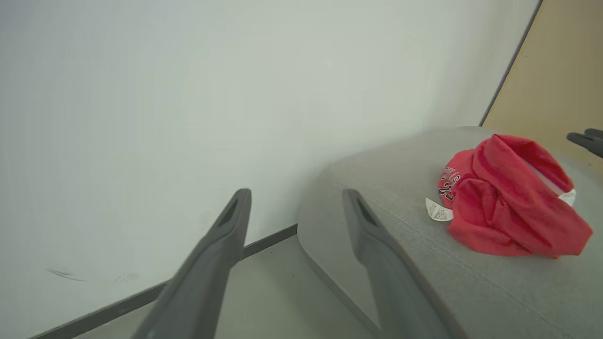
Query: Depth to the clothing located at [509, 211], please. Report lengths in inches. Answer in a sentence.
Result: From the lens, the clothing located at [509, 211] is about 12.0 in away.
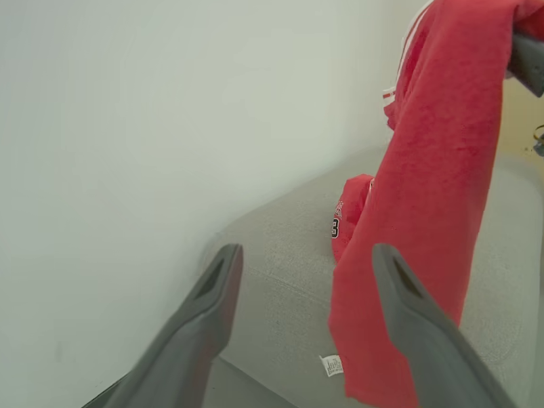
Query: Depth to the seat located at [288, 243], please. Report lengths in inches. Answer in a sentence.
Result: From the lens, the seat located at [288, 243] is about 22.0 in away.
